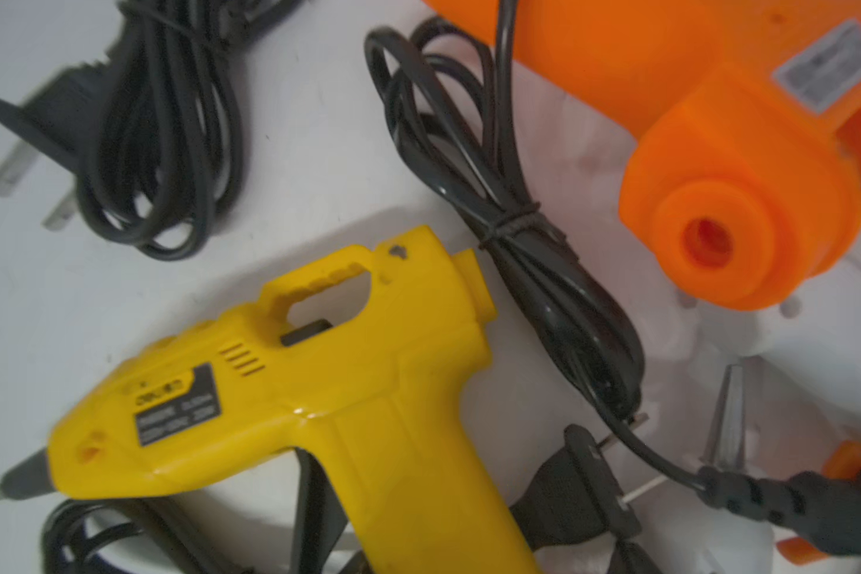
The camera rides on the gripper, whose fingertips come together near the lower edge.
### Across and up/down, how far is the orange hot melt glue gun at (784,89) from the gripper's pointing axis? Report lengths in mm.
right: 51 mm, up: 91 mm

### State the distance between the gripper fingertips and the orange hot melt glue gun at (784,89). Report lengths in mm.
106 mm

